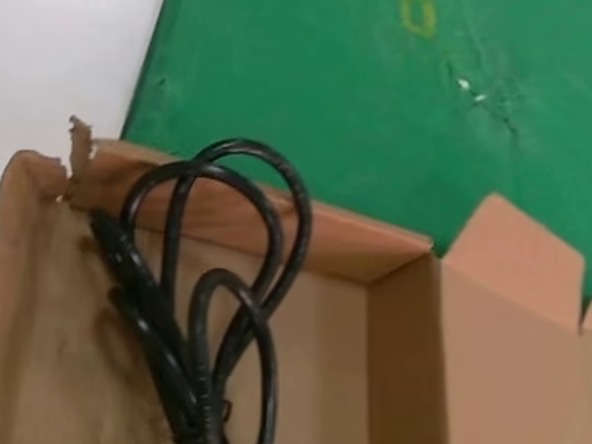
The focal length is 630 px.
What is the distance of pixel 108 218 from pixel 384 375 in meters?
0.162

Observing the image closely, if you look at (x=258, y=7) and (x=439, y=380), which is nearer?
(x=439, y=380)

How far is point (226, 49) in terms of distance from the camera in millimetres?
371

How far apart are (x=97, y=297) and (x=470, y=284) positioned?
0.192 meters

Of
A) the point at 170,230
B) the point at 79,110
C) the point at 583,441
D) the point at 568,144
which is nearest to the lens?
the point at 170,230

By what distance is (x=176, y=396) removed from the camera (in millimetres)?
249

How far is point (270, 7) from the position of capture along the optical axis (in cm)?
40.3

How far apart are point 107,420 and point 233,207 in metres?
0.108

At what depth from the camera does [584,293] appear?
462mm

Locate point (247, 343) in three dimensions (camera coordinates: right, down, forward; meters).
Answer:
(-0.021, 0.052, 0.270)

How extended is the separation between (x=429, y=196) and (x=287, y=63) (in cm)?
12.3

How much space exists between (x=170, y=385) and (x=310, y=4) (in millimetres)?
276

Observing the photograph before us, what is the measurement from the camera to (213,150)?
26.4 centimetres

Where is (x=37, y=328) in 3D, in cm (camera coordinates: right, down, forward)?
(-10.8, 4.5, 25.6)

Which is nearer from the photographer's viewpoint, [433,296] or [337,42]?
[433,296]

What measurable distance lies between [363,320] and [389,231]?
0.062 metres

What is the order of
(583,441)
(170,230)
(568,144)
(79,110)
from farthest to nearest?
(568,144) → (583,441) → (79,110) → (170,230)

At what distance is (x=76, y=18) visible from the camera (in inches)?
13.18

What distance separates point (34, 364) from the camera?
0.250 metres

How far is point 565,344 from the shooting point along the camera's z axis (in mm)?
417

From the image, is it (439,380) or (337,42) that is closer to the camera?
(439,380)

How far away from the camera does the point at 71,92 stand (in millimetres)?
317

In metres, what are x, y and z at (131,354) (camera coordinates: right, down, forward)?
(-0.074, 0.059, 0.275)
